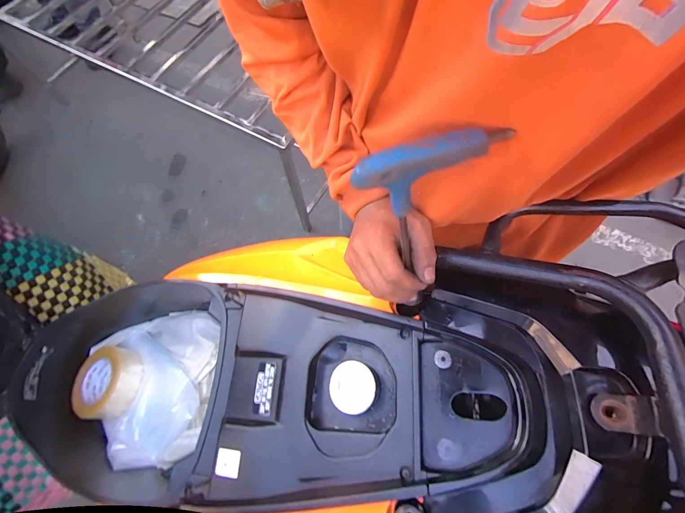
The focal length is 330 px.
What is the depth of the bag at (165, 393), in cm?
60.8
